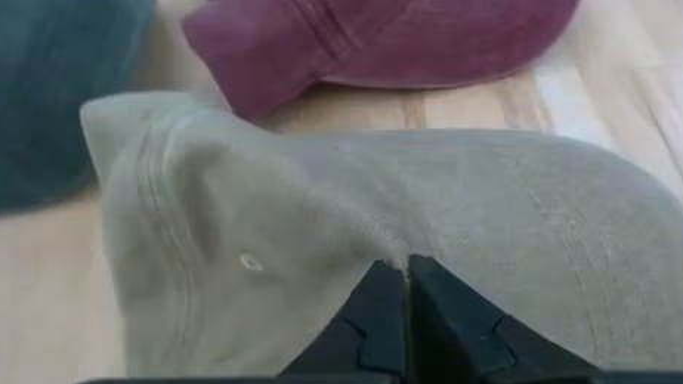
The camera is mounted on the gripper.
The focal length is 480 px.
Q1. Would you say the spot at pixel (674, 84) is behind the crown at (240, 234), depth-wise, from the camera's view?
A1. Yes.

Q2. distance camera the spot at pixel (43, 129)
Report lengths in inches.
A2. Close to 8.0 inches.

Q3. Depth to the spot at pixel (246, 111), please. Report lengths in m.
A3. I'd say 0.221 metres.

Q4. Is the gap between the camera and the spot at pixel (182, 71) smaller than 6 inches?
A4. No.

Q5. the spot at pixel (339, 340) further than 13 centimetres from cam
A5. No.

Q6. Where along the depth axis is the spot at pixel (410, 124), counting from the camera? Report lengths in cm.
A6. I'd say 22.7 centimetres.

